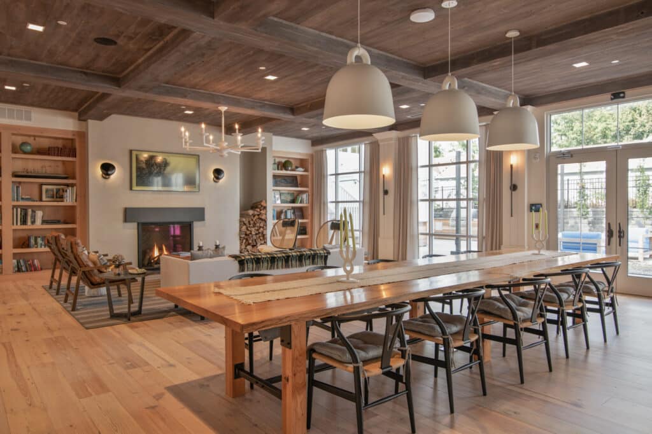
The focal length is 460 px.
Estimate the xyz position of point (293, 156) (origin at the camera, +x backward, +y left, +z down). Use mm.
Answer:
(-11117, 777, -1454)

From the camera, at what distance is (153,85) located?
5.80m

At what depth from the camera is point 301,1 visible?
3676 mm

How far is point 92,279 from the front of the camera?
546 centimetres

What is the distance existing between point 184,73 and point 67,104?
314 centimetres

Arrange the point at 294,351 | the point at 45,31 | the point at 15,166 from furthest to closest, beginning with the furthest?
the point at 15,166
the point at 45,31
the point at 294,351

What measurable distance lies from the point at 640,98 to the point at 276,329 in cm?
595

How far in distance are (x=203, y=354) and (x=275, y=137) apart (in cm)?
744

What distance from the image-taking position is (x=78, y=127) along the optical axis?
8.26m

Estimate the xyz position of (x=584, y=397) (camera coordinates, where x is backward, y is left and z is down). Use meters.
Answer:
(-2.95, -1.66, 1.16)

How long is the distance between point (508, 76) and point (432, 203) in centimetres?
355

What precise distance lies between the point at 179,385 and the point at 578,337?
357 centimetres

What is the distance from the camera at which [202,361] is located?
3727 mm

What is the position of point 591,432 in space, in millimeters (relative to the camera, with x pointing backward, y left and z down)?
(-2479, -1432, 1161)

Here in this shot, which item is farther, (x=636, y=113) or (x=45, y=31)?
(x=636, y=113)

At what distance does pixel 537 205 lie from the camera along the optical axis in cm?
715

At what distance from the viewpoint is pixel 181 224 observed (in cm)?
911

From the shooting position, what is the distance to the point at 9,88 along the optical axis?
6594mm

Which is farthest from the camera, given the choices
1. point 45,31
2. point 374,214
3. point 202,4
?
point 374,214

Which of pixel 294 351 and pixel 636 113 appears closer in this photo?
pixel 294 351

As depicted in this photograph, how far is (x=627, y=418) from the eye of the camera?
8.73 ft

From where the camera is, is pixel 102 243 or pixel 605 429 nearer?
pixel 605 429

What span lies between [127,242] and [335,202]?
4798 mm
